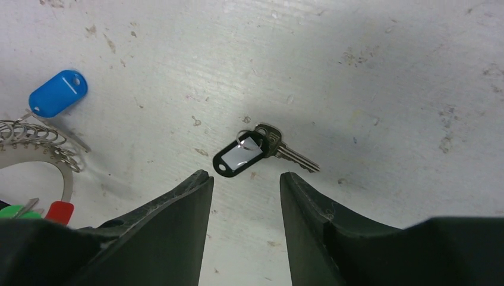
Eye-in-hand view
Prompt: If the arm was aimed at the blue key located at column 57, row 93 but stopped at the black-tagged key located at column 239, row 156, on which side of its target did it miss, left or right?
Response: right

Prompt: To pass between the black-tagged key located at column 239, row 156 and the blue key located at column 57, row 93 without going around either, which side of the blue key located at column 57, row 93 should the fingers skim past, right or left?
Response: right

Prompt: For a loop over y counting down from height-1 in top-left-origin pixel coordinates, which is reached first, the blue key located at column 57, row 93 or the black-tagged key located at column 239, row 156?
Response: the black-tagged key

